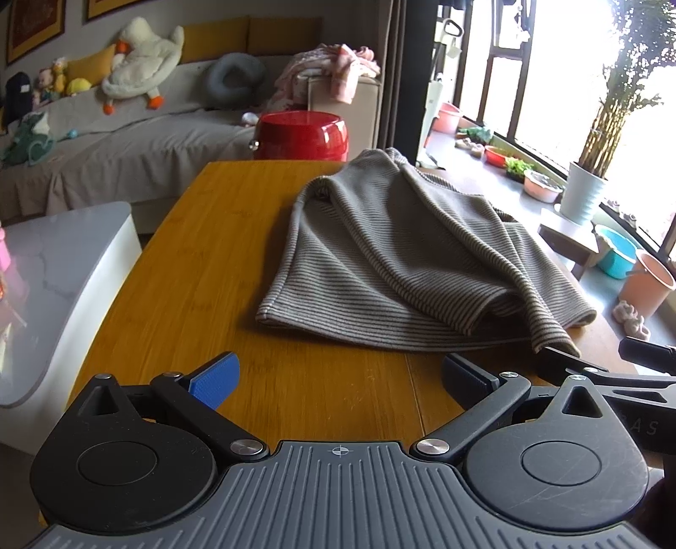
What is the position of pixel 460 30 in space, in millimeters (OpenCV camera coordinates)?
(767, -1562, 1417)

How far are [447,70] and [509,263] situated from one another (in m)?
4.344

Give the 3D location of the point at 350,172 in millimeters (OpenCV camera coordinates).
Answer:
(17, -152, 433)

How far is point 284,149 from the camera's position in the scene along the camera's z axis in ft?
2.329

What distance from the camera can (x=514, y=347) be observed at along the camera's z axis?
0.807 ft

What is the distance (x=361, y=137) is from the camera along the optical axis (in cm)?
101.4

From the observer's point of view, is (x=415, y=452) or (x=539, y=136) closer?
(x=415, y=452)

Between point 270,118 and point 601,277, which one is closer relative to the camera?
point 270,118

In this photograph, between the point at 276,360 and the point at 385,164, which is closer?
the point at 276,360

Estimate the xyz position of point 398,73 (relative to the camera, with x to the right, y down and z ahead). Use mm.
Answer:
(242, -829, 1069)

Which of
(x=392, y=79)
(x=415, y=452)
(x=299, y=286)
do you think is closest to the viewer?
(x=415, y=452)

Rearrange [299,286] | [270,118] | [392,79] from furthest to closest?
[392,79], [270,118], [299,286]

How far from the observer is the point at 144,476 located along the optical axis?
0.147 feet

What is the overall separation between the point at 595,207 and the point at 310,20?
2029mm

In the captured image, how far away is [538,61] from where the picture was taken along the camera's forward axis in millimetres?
1957

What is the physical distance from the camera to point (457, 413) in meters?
0.199

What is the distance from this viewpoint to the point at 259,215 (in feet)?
1.270

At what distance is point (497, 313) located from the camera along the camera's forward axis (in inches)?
9.23

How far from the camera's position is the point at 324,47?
0.939 metres

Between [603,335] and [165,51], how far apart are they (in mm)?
2011

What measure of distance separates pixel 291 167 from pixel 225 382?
1.528ft

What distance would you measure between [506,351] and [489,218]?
0.619 feet

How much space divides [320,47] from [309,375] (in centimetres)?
122.8
